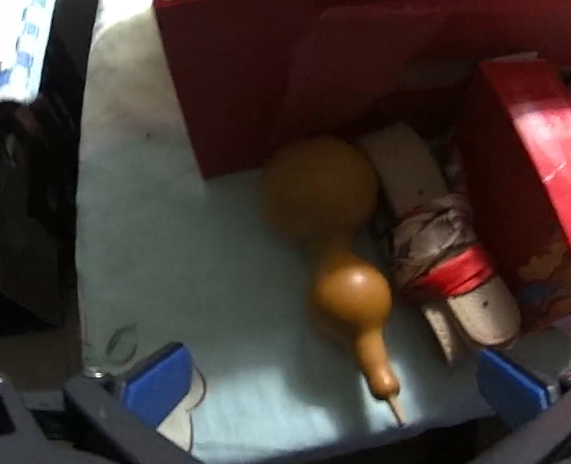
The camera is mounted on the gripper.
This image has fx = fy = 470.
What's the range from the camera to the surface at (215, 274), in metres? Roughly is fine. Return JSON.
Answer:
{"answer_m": 0.26}
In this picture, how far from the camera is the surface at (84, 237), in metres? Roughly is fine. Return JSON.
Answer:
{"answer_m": 0.28}
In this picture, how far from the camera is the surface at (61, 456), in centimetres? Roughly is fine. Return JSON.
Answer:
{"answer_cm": 6}
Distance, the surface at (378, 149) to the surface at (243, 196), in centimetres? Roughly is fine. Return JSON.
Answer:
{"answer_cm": 9}
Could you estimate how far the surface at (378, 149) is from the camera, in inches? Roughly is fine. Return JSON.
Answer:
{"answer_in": 10}
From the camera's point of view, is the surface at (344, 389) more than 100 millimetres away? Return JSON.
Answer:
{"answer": true}
